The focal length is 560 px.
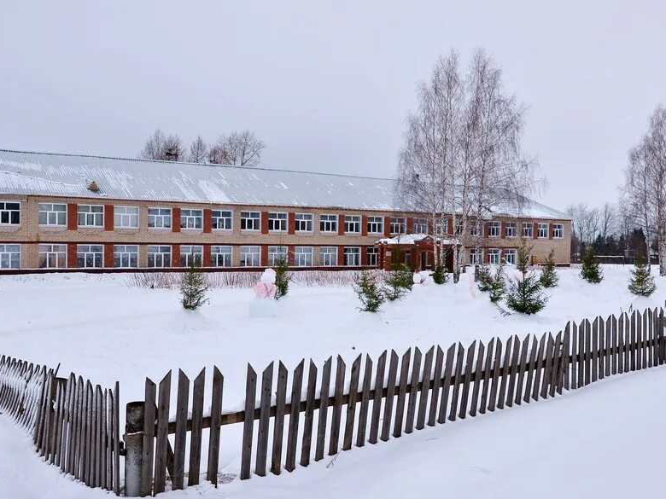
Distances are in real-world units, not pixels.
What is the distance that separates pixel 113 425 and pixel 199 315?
10795 millimetres

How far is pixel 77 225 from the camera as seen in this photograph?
35.4m

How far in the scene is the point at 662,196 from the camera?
33048mm

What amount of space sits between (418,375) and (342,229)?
37491 mm

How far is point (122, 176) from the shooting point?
39.2 metres

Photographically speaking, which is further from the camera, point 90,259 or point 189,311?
point 90,259

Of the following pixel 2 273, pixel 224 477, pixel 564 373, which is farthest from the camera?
pixel 2 273

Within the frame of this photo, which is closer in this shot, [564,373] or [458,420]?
[458,420]

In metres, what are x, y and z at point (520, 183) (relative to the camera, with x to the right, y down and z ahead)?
(9.43, -3.31, 28.35)

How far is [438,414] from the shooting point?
669 cm

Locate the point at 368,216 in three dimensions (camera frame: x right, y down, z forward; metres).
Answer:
(2.81, -2.65, 44.59)

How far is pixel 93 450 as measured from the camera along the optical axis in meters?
4.98

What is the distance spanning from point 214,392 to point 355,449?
6.05 ft

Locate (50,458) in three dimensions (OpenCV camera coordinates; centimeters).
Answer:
(-296, 220, 583)

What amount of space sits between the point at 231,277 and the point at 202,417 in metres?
25.8

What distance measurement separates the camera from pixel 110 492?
15.8 feet

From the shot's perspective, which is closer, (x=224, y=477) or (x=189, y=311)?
(x=224, y=477)

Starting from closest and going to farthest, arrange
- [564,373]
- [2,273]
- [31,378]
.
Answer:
[31,378]
[564,373]
[2,273]

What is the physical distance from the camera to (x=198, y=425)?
475 centimetres

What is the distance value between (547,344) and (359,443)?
341cm

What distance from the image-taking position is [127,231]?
3684 centimetres

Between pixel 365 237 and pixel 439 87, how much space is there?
18096 millimetres

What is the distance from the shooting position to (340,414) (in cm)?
560
